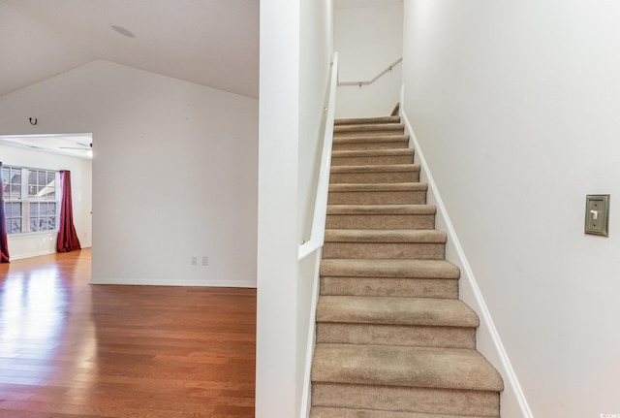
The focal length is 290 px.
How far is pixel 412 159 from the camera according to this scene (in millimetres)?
2885

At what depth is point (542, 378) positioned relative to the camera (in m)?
1.10

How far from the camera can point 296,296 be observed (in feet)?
3.71

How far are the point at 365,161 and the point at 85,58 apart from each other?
4.33m

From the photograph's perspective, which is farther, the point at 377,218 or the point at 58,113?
the point at 58,113

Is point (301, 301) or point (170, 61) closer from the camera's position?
point (301, 301)

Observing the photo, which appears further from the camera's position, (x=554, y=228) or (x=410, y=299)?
(x=410, y=299)

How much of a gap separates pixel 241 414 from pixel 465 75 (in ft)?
7.88

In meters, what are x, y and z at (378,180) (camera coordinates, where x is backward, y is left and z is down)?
(-2.71, -0.64, -0.26)

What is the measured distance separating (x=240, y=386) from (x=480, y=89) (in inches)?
90.1

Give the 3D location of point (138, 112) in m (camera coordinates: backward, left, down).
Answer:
(-4.26, 2.54, -1.43)

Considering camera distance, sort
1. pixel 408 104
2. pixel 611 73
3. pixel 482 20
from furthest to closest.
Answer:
pixel 408 104 → pixel 482 20 → pixel 611 73

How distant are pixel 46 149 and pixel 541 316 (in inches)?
342

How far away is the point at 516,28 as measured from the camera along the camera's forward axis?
4.19 ft

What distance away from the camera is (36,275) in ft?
15.4

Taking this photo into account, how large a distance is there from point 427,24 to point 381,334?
103 inches

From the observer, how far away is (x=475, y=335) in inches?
60.3

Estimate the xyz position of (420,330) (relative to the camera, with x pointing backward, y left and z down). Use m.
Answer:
(-1.56, -0.60, 0.66)

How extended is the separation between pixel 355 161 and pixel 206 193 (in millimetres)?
2352

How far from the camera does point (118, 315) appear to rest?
3033 millimetres

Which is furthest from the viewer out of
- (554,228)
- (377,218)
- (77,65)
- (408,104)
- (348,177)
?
(77,65)

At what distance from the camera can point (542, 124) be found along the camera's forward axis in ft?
3.65

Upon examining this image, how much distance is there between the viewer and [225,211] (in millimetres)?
4195
